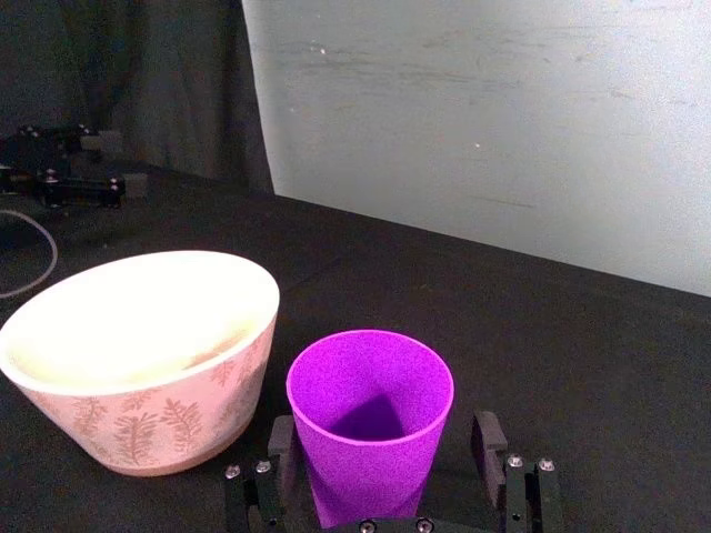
Need depth of the spot at (231,451) from the camera.
a) 0.24m
b) 0.14m
c) 0.08m
d) 0.04m
Answer:
a
From the camera, how far is the spot at (474,140)?
a) 1.10m
b) 0.74m
Answer:
b
Find the depth of the spot at (151,458).
a) 0.20m
b) 0.06m
c) 0.11m
Answer:
a
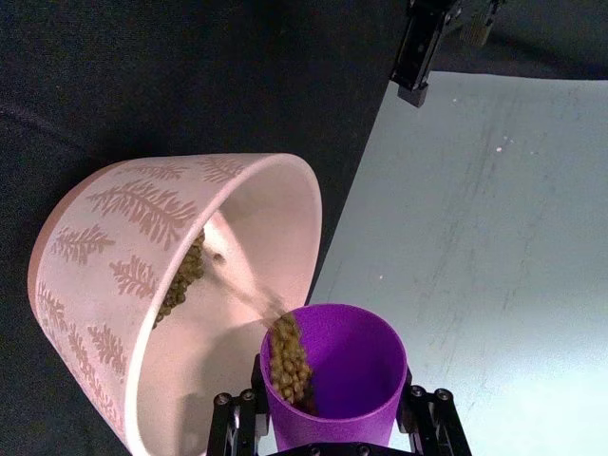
Need depth of the spot at (332,115) from the camera.
a) 0.84m
b) 0.38m
c) 0.26m
d) 0.57m
Answer:
b
From the camera, how far is the spot at (503,381)?
a) 0.31m
b) 0.67m
Answer:
b
Find the depth of the spot at (143,64).
a) 0.26m
b) 0.16m
c) 0.66m
d) 0.42m
Answer:
b
